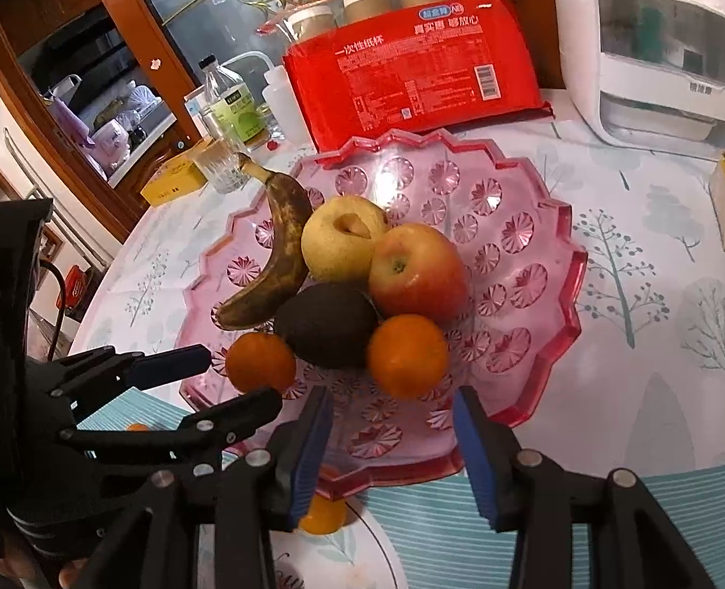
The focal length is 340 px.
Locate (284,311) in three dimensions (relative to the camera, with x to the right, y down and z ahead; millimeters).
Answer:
(-53, 11, 220)

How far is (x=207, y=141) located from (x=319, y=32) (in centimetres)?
36.6

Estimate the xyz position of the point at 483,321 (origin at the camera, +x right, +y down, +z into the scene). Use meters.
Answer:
(0.075, 0.017, 0.197)

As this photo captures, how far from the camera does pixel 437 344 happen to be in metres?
0.177

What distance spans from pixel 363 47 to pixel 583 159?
0.874 ft

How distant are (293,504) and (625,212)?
321mm

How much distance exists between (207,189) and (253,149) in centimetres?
10.6

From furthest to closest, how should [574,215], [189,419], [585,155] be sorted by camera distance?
[585,155] > [574,215] > [189,419]

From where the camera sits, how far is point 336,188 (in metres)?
0.294

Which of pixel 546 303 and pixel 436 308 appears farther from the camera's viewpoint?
pixel 436 308

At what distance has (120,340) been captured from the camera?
1.246 ft

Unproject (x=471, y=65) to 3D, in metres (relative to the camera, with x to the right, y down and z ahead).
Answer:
(0.114, -0.258, 0.291)

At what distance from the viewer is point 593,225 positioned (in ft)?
0.748

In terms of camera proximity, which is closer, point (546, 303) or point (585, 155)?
point (546, 303)

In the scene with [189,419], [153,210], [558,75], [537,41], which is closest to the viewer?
[189,419]

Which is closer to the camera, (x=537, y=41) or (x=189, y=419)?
(x=189, y=419)

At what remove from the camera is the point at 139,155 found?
1161 mm

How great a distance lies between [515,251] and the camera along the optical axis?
0.648ft

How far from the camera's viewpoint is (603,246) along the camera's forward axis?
0.703 ft

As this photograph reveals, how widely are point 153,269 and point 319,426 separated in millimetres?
472

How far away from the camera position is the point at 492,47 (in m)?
0.275

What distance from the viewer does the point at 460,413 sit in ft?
0.332

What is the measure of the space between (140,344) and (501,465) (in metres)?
0.428
